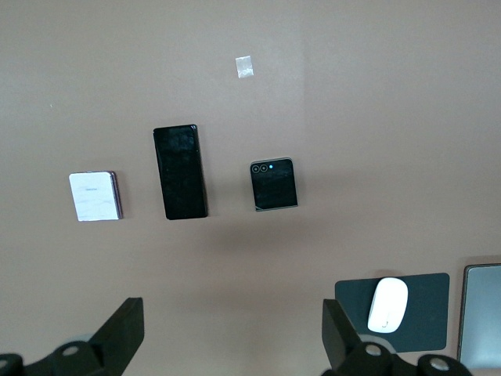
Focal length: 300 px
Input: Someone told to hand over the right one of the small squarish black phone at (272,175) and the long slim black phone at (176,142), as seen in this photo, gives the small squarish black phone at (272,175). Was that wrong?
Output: no
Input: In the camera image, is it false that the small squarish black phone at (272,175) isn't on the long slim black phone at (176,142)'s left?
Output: no
